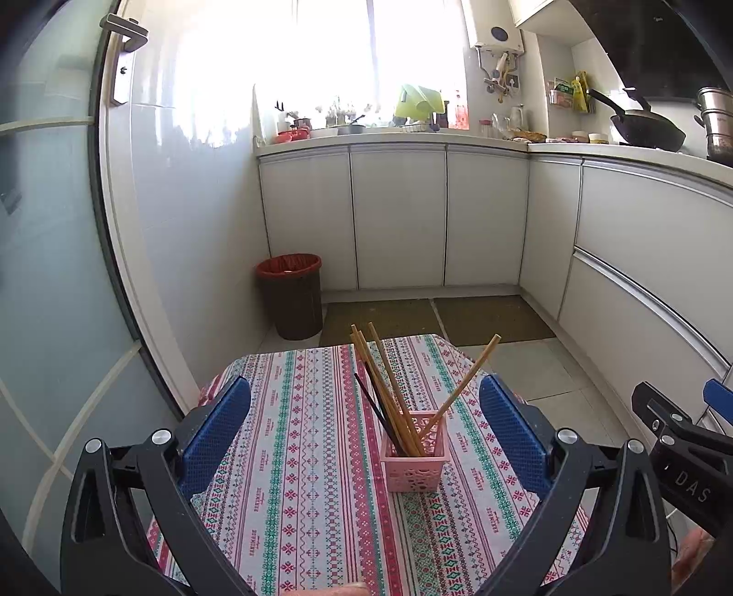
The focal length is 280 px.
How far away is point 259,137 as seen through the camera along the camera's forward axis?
3.348 ft

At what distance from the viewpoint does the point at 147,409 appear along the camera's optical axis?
1.161 feet

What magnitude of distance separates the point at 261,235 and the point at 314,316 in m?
0.430

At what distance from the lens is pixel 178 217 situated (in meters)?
0.575

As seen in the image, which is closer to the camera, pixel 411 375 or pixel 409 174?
pixel 411 375

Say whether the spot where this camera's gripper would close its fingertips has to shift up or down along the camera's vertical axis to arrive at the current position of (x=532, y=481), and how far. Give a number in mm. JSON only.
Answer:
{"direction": "down", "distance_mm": 21}

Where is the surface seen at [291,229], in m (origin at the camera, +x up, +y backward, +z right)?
(0.316, -1.214, -0.336)

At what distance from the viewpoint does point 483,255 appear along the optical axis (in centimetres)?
125.3

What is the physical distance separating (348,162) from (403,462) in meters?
1.105

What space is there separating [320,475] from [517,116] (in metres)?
1.912

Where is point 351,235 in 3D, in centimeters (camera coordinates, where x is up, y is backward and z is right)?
(28.1, -122.8, -6.8)

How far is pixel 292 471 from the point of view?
1.186 ft

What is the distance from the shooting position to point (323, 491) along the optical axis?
1.087 ft

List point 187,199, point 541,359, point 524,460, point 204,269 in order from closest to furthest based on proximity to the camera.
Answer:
1. point 524,460
2. point 187,199
3. point 204,269
4. point 541,359

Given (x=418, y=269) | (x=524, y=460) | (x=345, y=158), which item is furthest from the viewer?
(x=418, y=269)

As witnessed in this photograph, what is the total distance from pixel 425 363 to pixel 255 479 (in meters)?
0.397

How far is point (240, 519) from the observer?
27.6 cm

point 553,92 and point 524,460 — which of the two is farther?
point 553,92

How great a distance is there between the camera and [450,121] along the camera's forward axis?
4.762 feet

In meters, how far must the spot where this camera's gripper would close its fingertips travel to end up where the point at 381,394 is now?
0.208

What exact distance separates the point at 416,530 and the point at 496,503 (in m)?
0.117

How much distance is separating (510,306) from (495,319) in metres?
0.155

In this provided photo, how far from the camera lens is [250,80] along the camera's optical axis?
866 millimetres

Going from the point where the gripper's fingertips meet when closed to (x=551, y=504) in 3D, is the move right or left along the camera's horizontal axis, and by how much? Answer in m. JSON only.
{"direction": "right", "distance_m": 0.041}

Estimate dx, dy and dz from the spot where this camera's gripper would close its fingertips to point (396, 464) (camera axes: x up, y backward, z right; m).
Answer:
(-0.153, -0.152, 0.035)

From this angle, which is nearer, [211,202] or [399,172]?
[211,202]

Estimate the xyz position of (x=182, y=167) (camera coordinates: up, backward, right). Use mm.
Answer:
(343, -562, -480)
